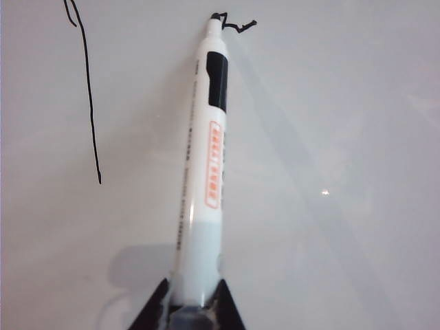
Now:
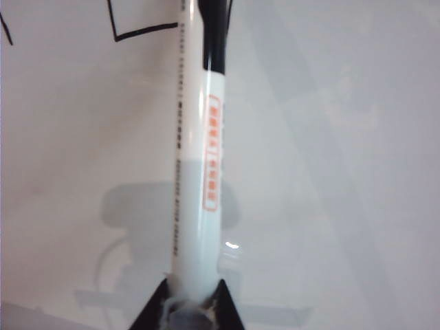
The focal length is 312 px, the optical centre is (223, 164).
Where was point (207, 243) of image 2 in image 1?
moved
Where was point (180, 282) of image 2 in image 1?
moved
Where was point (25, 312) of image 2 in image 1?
out of view
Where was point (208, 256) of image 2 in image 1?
moved
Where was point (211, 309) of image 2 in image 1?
on the gripper
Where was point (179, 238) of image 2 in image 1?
moved
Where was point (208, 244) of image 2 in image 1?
moved
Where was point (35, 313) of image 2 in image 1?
out of view
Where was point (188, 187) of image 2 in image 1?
moved
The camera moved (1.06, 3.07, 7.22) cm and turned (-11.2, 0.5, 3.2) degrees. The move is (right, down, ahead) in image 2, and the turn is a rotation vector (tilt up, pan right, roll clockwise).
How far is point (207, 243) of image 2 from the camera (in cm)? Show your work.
In image 1: it moved, so can't triangulate
Depth: about 8.8 cm
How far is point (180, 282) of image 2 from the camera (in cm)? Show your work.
In image 1: it moved, so can't triangulate
Depth: about 8.6 cm
